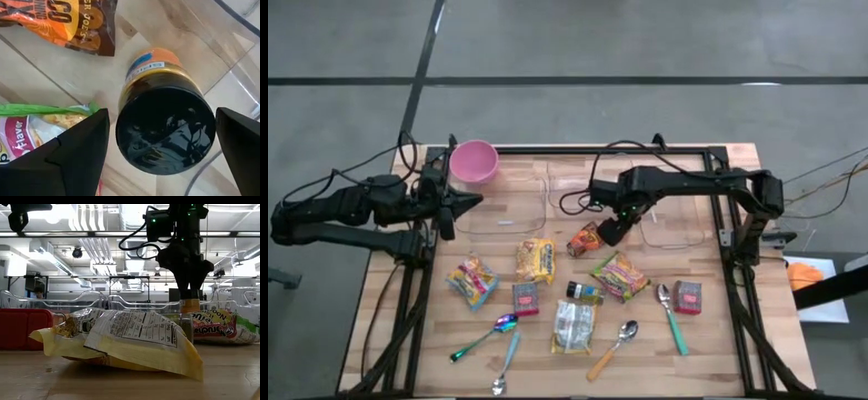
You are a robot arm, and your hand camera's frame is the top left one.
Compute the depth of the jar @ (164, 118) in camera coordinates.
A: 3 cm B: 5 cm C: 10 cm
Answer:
C: 10 cm
